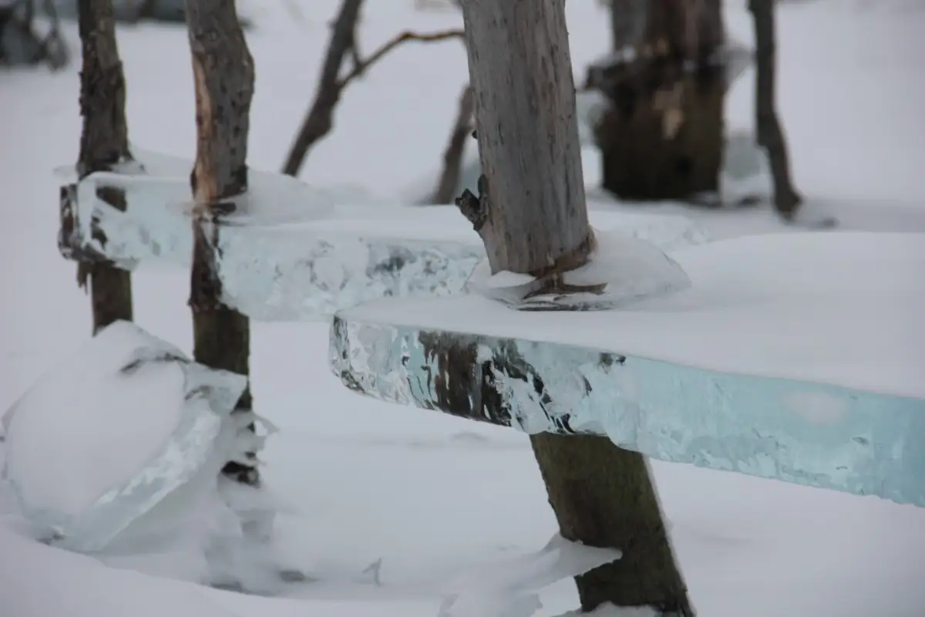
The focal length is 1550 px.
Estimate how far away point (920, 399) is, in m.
1.58
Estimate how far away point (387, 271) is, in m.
2.21
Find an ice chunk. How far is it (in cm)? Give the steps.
Pixel: (301, 239)
Edge pixels: (65, 225), (703, 239)
Apparent span = sqrt((703 - 65)**2 + (239 - 225)**2) = 638 px
Real span ~ 95.0 cm
Distance = focal length * real span / apparent span = 1550 * 95.0 / 638 = 230.8 cm
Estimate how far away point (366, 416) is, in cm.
294.5
